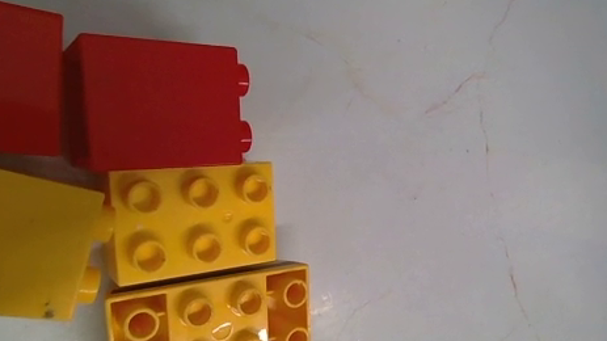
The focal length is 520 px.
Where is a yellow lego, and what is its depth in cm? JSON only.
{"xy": [17, 232], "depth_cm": 11.3}
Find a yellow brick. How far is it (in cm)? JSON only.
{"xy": [186, 333], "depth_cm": 15.1}
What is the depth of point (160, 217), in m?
0.142
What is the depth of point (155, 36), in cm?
15.5
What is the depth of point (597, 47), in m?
0.298
